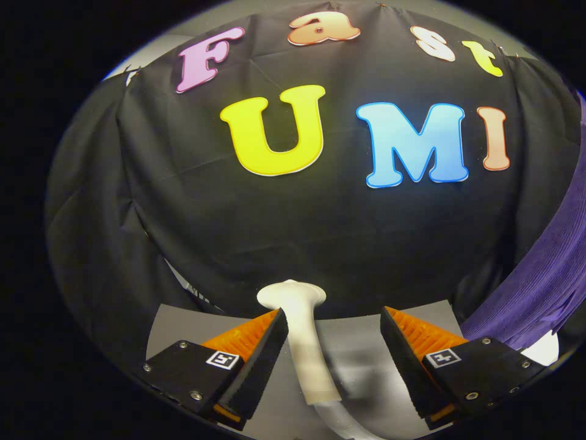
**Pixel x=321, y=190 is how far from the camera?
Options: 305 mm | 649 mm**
649 mm

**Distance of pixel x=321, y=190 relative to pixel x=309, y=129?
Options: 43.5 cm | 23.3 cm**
23.3 cm

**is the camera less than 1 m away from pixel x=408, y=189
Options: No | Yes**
Yes

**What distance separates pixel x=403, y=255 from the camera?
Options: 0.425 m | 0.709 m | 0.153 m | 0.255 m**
0.709 m

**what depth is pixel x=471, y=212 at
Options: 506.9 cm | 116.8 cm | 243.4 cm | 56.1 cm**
56.1 cm

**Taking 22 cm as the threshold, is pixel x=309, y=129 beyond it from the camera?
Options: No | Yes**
Yes

